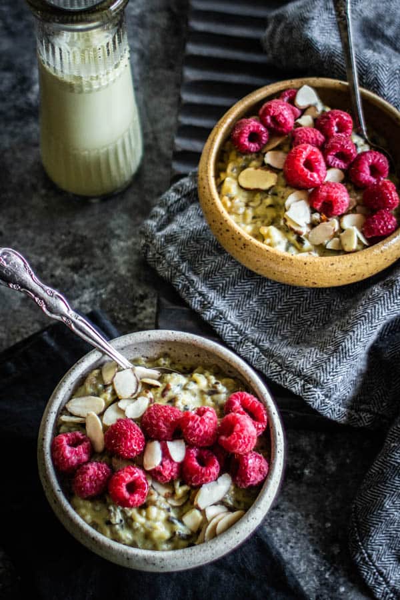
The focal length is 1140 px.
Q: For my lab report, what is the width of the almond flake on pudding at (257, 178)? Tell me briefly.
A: Probably around 0.013 meters.
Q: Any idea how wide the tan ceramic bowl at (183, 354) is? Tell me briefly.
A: That'd be about 0.125 meters.
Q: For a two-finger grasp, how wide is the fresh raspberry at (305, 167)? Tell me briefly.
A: roughly 0.024 meters
